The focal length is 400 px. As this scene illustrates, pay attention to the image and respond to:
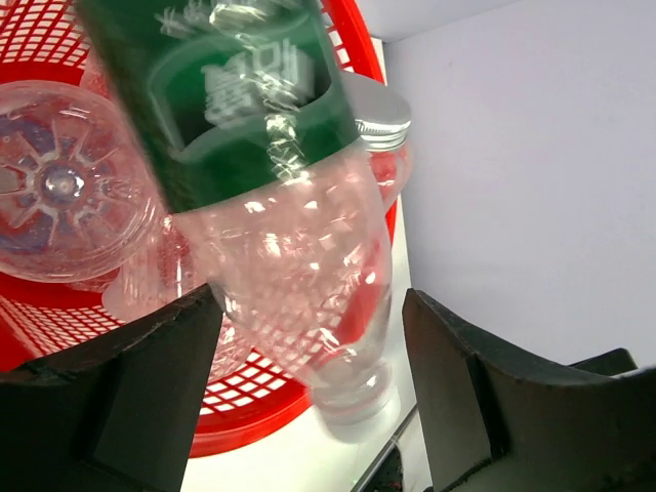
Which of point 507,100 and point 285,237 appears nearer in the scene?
point 285,237

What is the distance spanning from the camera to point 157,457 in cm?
9.5

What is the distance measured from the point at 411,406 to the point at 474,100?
586mm

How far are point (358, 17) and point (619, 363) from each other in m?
0.370

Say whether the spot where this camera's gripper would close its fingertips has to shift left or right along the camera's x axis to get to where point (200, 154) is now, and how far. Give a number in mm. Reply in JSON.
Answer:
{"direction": "left", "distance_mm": 28}

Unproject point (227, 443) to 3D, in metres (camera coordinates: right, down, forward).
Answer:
(-0.042, 0.081, 0.167)

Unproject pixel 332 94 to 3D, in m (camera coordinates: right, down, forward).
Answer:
(0.001, -0.045, 0.116)

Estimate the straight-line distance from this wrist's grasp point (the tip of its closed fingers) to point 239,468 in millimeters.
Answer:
393

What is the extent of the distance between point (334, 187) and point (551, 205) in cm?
64.6

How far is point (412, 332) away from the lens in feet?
0.434

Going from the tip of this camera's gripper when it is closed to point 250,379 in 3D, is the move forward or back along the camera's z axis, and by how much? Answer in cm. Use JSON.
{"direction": "forward", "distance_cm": 5.7}

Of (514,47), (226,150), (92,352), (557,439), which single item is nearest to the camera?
(557,439)

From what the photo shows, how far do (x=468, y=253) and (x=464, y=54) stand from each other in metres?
0.345

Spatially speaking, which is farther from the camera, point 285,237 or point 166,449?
point 285,237

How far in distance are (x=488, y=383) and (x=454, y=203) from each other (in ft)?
2.326

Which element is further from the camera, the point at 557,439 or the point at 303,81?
the point at 303,81

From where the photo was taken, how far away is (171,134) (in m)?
0.108

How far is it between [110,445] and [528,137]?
710mm

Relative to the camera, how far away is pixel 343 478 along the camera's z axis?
0.621 metres

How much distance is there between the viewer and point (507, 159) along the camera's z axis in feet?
2.200

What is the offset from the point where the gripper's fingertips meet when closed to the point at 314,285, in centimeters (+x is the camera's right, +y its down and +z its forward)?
(0.2, -0.5, -2.2)

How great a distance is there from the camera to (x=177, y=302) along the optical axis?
0.121 meters

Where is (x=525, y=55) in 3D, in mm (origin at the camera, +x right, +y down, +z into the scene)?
(304, -299, 614)

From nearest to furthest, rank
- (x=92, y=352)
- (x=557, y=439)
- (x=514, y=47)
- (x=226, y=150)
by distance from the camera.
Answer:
(x=557, y=439) → (x=92, y=352) → (x=226, y=150) → (x=514, y=47)

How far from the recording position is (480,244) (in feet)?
2.421

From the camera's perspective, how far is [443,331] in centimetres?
9.9

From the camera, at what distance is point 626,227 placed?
0.601 m
